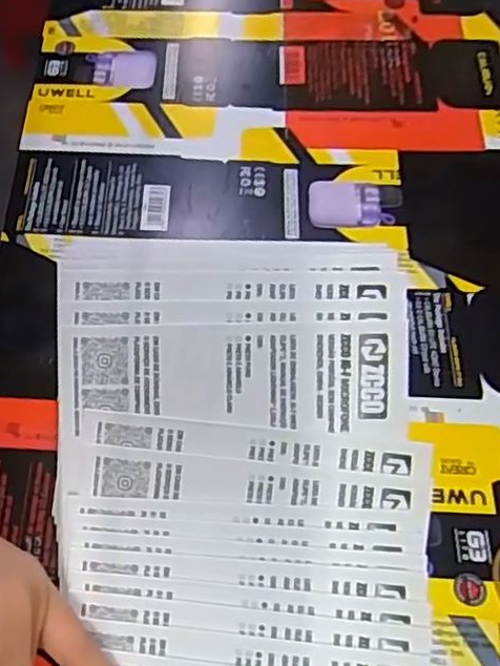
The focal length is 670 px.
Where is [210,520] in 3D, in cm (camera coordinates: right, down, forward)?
(-1.4, 6.5, 22.8)

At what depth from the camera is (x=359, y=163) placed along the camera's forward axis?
38.7 centimetres

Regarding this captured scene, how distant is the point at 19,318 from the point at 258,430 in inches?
5.79

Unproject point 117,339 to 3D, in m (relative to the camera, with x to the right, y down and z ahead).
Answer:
(-0.047, 0.003, 0.233)

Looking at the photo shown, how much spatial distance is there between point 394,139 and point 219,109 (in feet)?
0.32

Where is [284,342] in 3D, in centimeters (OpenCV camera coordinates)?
(1.0, 0.4, 23.8)

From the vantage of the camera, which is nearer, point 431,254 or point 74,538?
point 74,538

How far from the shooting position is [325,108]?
16.05 inches

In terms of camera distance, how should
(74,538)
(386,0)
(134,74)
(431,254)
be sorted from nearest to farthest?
(74,538) < (431,254) < (134,74) < (386,0)

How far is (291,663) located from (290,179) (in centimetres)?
25.2

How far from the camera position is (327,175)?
383mm

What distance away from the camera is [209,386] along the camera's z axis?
0.23m

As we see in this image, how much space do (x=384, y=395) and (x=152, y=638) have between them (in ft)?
0.38

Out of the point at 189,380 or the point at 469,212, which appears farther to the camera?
the point at 469,212

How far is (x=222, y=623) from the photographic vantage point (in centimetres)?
21.8

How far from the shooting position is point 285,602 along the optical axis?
222 mm

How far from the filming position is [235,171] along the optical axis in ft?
1.25

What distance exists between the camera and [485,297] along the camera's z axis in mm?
349

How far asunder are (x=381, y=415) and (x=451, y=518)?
0.259ft

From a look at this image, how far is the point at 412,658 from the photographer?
0.22 metres

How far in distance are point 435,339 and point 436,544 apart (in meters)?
0.10

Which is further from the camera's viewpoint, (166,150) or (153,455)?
(166,150)

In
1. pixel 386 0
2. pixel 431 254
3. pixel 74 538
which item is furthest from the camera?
pixel 386 0
